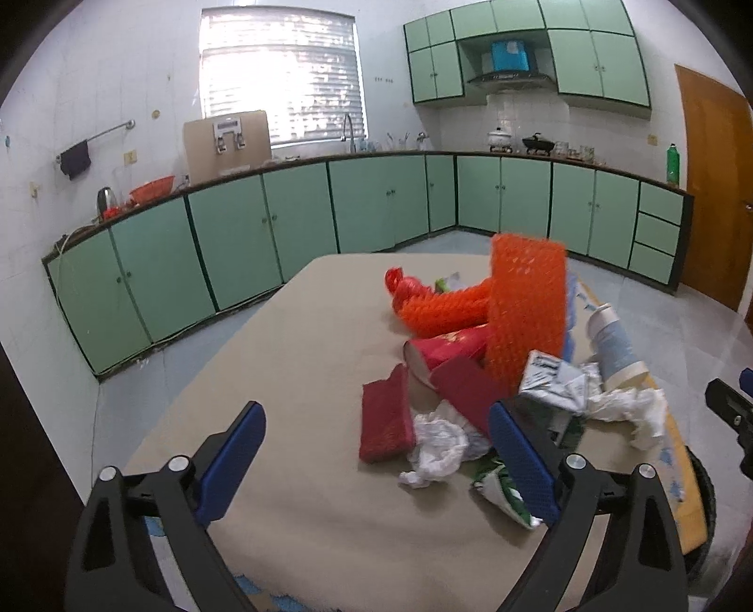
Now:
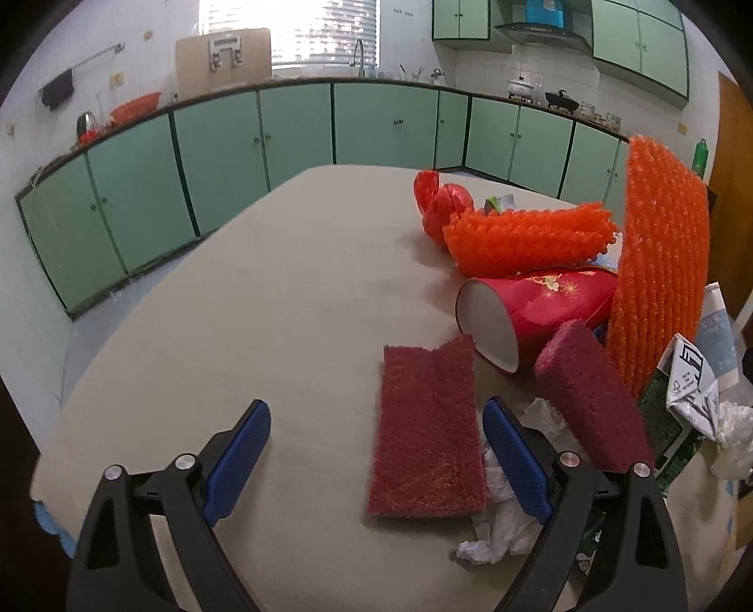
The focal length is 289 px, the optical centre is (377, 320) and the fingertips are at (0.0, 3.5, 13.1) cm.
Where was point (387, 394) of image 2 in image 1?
[363, 407]
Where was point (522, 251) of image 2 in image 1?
[443, 319]
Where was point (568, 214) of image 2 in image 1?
[472, 290]
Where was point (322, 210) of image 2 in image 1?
[326, 298]
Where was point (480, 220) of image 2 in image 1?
[418, 303]
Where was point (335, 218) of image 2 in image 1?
[336, 304]
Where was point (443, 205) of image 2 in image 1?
[401, 294]
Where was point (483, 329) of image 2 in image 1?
[417, 368]
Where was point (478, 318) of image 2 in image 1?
[414, 362]
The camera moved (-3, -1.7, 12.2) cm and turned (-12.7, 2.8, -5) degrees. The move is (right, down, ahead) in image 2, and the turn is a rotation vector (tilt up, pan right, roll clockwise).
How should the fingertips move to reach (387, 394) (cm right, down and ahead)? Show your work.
Same point in image 1: (363, 407)
Lens distortion: small
With the camera's turn undone = (363, 407) rotated by (12.7, -2.8, 5) degrees = (345, 339)
Disparity in y = 339 − 394 = -55 px
Pixels from centre = 339 − 320 = 19 px
Depth = (focal length × move down − pixels from centre × move ahead) ÷ disparity = (289 × (-1.7) − 19 × 12.2) ÷ (-55) = (-491.3 − 231.8) ÷ (-55) = -723.1 ÷ (-55) = 13.1 cm
Right of the camera ≈ 0.5 cm
Down from the camera ≈ 3.5 cm
Offset = (right, down, depth) − fingertips = (0.5, 3.5, 13.1) − (0.0, 3.5, 13.1) = (0.5, 0.0, 0.0) cm
If I closed now, would that point be between the fingertips? yes
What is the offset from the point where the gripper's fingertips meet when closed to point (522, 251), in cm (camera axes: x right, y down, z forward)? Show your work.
Same point in image 1: (443, 319)
Lens distortion: too large to triangulate
Depth ≈ 14.6 cm
Right of the camera ≈ 8.2 cm
Down from the camera ≈ -3.9 cm
Offset = (right, down, depth) − fingertips = (8.2, -3.9, 14.6) − (0.0, 3.5, 13.1) = (8.2, -7.4, 1.5) cm
If I closed now, would that point be between the fingertips? no
